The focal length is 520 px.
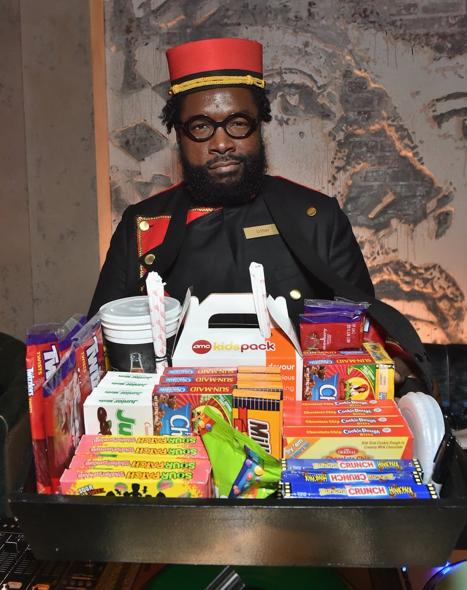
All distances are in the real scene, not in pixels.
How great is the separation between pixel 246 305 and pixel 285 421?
0.79 ft

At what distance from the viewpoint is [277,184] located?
1547mm

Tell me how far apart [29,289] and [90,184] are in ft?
1.94

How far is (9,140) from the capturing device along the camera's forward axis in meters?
2.30

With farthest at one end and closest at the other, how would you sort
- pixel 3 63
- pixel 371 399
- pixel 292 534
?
pixel 3 63, pixel 371 399, pixel 292 534

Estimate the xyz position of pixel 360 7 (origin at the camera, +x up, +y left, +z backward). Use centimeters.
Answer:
(131, -58, -236)

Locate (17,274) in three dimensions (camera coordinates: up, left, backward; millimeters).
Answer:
(95, 1019, -2438)

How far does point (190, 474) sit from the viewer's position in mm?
648

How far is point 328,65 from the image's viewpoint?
2416 millimetres

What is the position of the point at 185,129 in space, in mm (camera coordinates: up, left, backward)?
(433, 126, -1354)

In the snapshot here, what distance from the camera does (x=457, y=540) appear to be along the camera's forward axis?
1.86ft

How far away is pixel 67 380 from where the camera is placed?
701 millimetres

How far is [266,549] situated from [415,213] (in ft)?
7.41

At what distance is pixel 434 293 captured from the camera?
2621 millimetres

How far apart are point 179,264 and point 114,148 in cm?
138

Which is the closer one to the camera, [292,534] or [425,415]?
[292,534]

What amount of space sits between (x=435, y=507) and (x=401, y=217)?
7.19 ft

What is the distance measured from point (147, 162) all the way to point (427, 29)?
56.8 inches

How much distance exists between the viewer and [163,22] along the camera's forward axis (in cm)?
244

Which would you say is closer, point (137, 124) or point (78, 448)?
point (78, 448)

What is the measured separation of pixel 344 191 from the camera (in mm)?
2557

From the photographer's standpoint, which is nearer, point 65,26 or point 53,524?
point 53,524

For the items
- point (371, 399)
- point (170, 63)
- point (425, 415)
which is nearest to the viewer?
point (425, 415)
